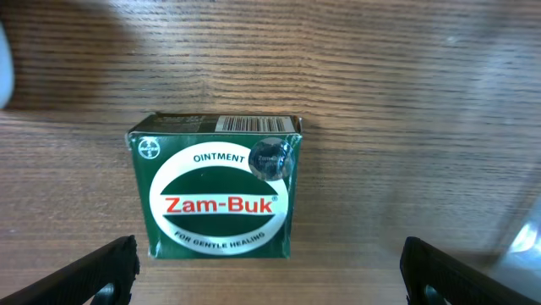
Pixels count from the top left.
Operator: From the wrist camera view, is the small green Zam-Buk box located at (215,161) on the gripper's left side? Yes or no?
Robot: yes
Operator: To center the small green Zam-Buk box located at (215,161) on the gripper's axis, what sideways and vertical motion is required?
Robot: left 21 mm and up 23 mm
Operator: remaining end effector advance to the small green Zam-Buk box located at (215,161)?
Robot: 22 mm
